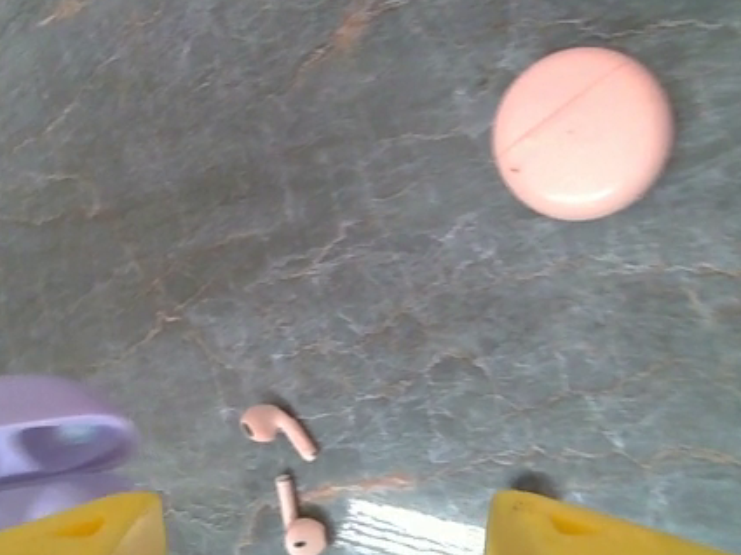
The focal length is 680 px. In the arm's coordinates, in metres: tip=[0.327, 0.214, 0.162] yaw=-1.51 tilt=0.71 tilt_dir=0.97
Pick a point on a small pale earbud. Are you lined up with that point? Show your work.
Small pale earbud: at (264, 419)
Spot straight below the gripper: (585, 360)
Offset right in the image ≈ -0.119 m
Offset up in the image ≈ -0.034 m
Image right, in the arm's axes = (cos(yaw), sin(yaw)) = (cos(-1.51), sin(-1.51)) = (0.061, -0.998)
Image up, in the arm's axes = (-sin(yaw), cos(yaw)) = (0.998, 0.061)
Move = offset right · image right + offset up · image up = -0.119 · (0.061, -0.998) + (-0.034) · (0.998, 0.061) = (-0.041, 0.117) m
Goal = tip + move = (0.327, 0.214) + (-0.041, 0.117) = (0.286, 0.331) m
Distance to move = √((-0.041)² + 0.117²) = 0.124 m
Lined up (within 0.02 m)? 0.124 ≥ 0.02, so no
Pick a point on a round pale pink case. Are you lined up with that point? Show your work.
Round pale pink case: at (584, 121)
Spot straight below the gripper: (585, 360)
Offset right in the image ≈ 0.004 m
Offset up in the image ≈ 0.071 m
Image right, in the arm's axes = (cos(yaw), sin(yaw)) = (cos(-1.51), sin(-1.51)) = (0.061, -0.998)
Image up, in the arm's axes = (-sin(yaw), cos(yaw)) = (0.998, 0.061)
Move = offset right · image right + offset up · image up = 0.004 · (0.061, -0.998) + 0.071 · (0.998, 0.061) = (0.071, 0.000) m
Goal = tip + move = (0.327, 0.214) + (0.071, 0.000) = (0.398, 0.214) m
Distance to move = √(0.071² + 0.000²) = 0.071 m
Lined up (within 0.02 m)? 0.071 ≥ 0.02, so no
